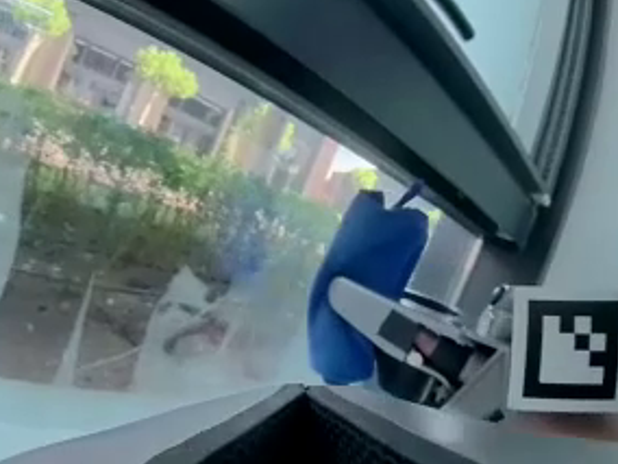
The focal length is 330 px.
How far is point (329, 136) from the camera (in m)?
0.331
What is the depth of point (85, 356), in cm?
26.9
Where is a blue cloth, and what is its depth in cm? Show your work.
Location: (379, 242)
Opposite edges: (320, 267), (398, 299)
Apparent size = √((398 − 320)² + (299 − 267)²) = 84 px
Physical size ≈ 6.3 cm
Distance = focal length × physical size / apparent size = 330 × 6.3 / 84 = 24.8 cm
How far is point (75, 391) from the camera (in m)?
0.270
